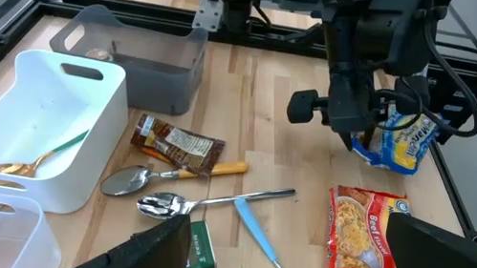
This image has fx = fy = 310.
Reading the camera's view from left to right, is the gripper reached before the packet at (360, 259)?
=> yes
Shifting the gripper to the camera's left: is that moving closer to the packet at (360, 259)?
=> no
